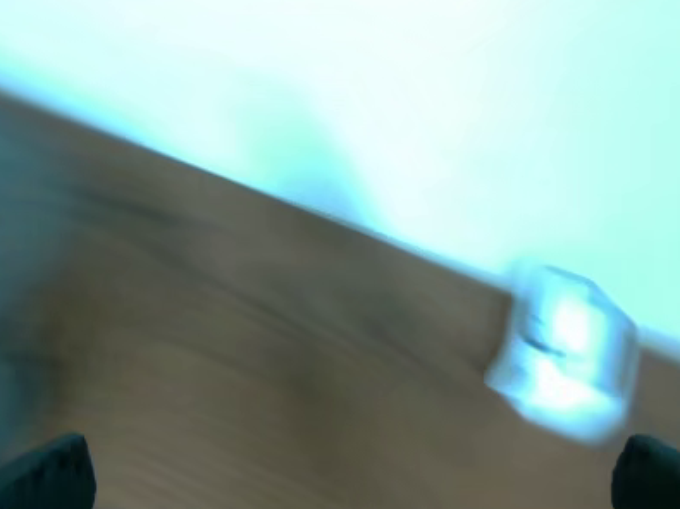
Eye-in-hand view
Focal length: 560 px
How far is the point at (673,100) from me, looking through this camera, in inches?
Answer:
16.5 inches.
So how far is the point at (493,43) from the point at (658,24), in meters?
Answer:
0.115 meters.
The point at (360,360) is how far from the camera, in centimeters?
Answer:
54.3 centimeters.
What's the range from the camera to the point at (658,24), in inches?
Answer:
15.3 inches.
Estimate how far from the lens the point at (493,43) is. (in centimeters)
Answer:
43.7 centimeters.
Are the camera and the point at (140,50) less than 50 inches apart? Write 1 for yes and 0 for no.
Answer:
1
